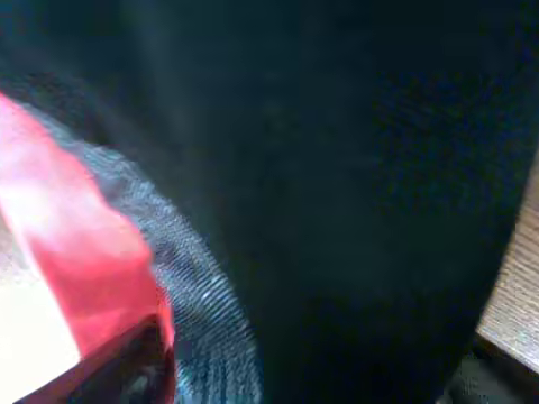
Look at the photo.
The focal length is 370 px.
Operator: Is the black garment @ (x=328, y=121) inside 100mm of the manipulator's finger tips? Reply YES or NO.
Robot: YES
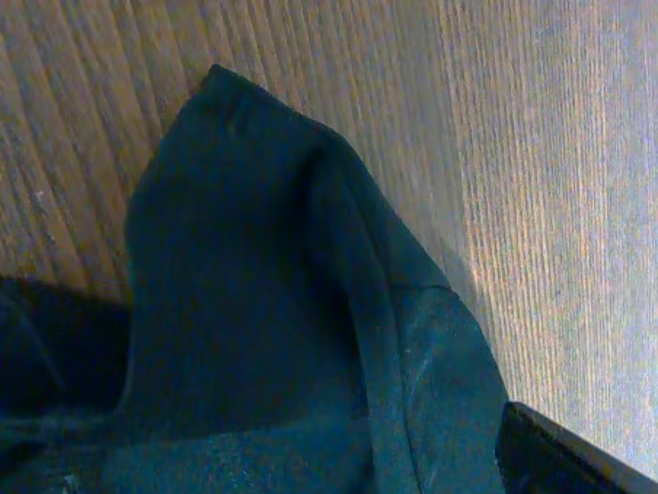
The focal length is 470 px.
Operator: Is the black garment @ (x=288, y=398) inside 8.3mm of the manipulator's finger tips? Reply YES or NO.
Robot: NO
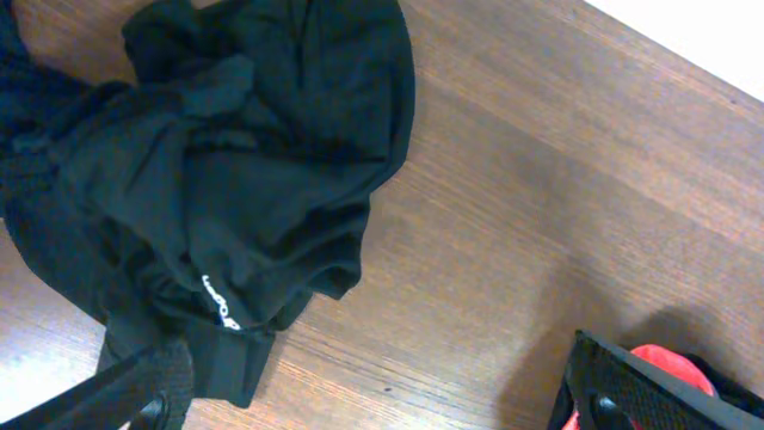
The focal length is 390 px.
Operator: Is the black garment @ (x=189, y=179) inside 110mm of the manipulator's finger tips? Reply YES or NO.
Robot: NO
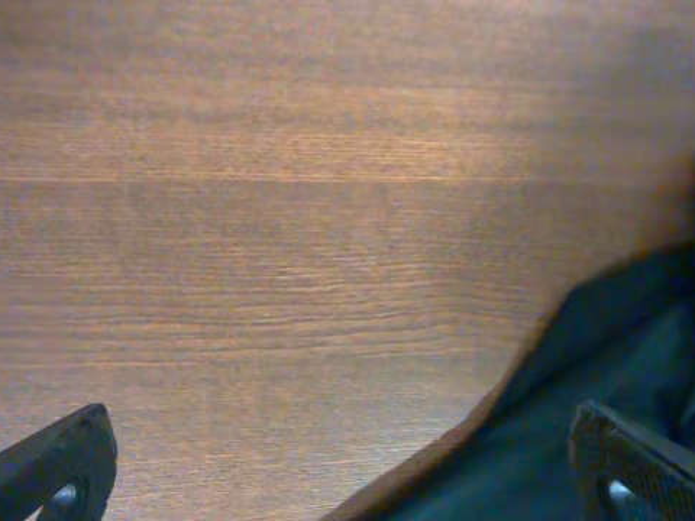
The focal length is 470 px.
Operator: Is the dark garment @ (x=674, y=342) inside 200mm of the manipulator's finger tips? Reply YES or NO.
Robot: NO
